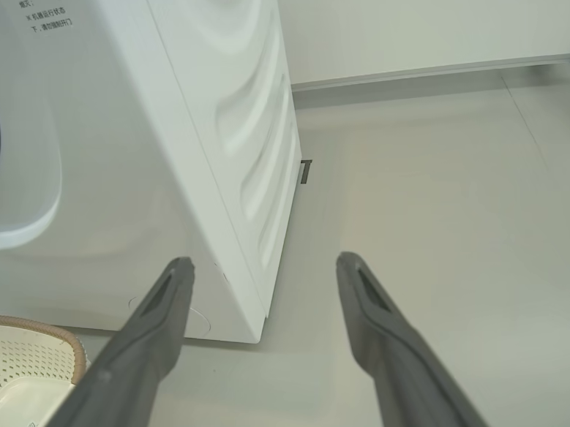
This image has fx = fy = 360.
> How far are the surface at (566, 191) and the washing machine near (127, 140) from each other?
65.9cm
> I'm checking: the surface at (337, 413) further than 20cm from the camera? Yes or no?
Yes
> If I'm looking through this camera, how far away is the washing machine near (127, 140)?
25.4cm
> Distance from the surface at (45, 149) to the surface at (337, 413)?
40.6cm
